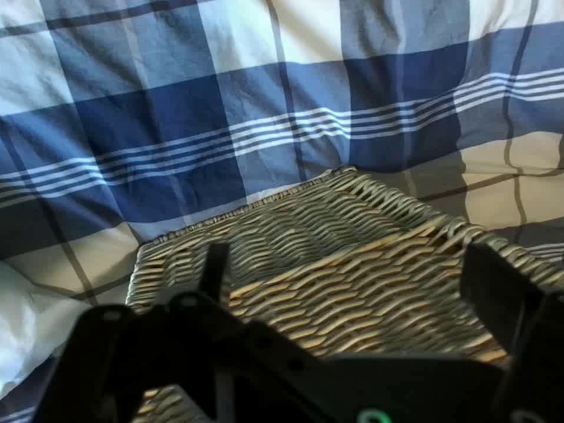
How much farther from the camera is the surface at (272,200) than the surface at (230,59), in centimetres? The surface at (272,200) is 7.2 cm farther back.
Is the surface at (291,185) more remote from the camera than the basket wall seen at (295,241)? yes
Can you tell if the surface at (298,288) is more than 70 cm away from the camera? no
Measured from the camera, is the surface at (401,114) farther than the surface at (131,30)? yes
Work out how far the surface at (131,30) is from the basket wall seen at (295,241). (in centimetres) ~27.3 cm
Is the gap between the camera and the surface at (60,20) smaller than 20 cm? no
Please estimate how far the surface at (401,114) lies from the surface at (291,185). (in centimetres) Best guess: 15.7 cm.
